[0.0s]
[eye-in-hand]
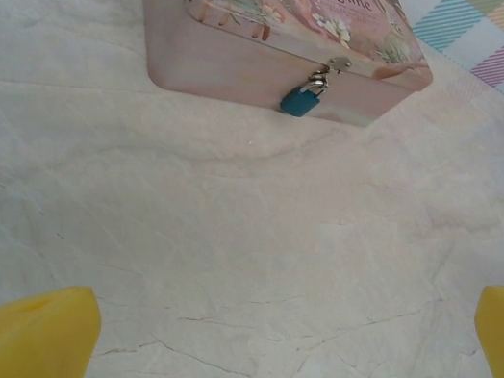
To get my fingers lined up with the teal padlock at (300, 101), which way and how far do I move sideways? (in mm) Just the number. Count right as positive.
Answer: 13
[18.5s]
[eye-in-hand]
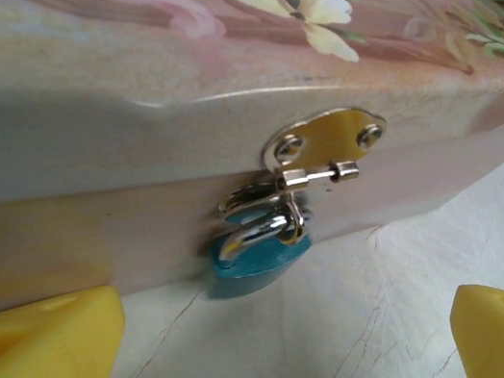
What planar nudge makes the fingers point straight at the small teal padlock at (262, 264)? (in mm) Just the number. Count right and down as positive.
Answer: -6, -6
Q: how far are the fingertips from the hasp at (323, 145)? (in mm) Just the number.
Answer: 47
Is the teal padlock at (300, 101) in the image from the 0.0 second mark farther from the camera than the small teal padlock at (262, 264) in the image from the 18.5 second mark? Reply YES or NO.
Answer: YES
